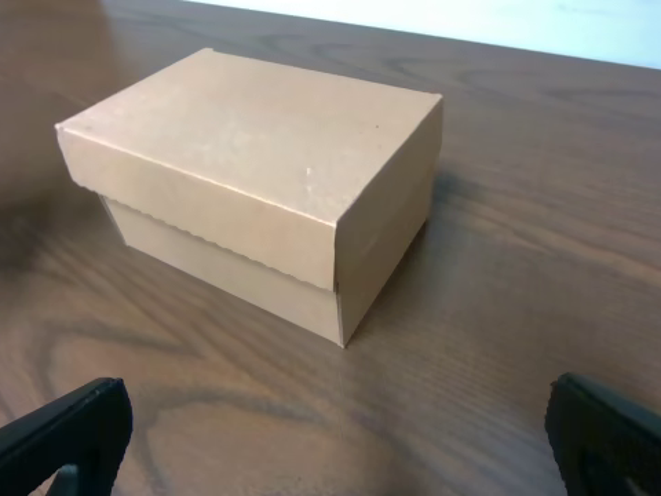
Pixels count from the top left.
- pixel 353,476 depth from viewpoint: 21.4 cm.
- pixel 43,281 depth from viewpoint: 32.0 cm.
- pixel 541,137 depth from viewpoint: 41.0 cm.
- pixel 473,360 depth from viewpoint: 25.3 cm.
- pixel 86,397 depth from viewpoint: 8.1 cm.
